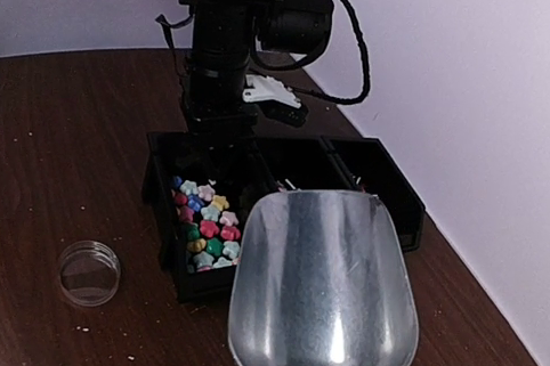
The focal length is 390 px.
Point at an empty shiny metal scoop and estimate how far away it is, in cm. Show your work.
Location: (324, 291)
Edges: (228, 339), (418, 339)
Apparent span = 418 − 228 = 190 px
Real span ≈ 5.5 cm
Distance = focal length × real span ÷ apparent span = 390 × 5.5 ÷ 190 = 11.3 cm
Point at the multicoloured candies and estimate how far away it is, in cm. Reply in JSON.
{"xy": [205, 229], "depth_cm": 42.7}
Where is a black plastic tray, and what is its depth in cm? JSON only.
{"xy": [162, 229], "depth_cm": 38.2}
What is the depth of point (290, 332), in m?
0.11
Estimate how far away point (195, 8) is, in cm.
30.0
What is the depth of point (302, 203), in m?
0.15
